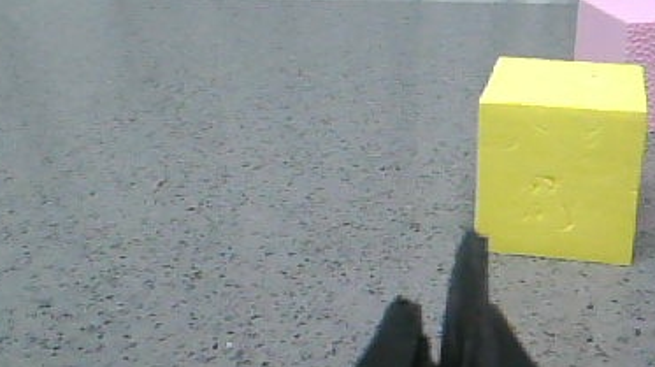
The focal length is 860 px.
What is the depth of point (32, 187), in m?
0.38
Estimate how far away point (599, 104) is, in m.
0.31
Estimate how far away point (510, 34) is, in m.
0.65
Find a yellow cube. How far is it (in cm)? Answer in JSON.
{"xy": [562, 123], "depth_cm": 30.5}
